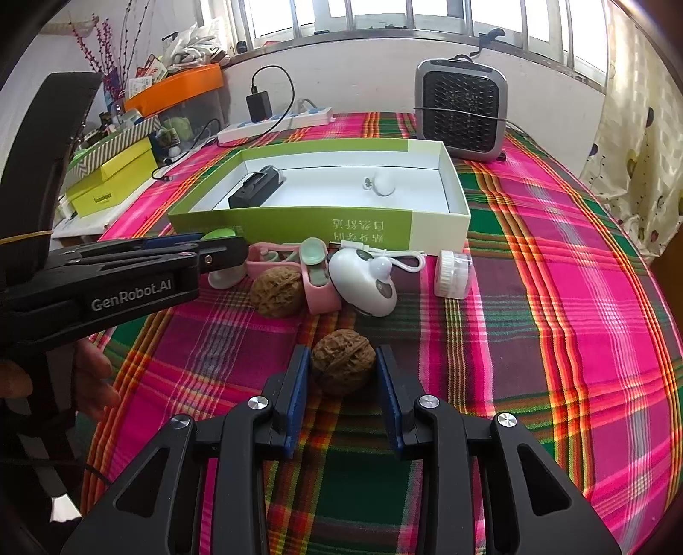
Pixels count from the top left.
The range from the camera to point <298, 469> is 9 centimeters.
The camera is separated from point <243, 387> by 12 centimeters.
The distance from the camera to point <389, 318> is 14 centimeters.
Relative to the camera, point <322, 86> sits at a depth of 51 centimeters.
The estimated distance from point <298, 469> to point <374, 98> is 68 centimeters.
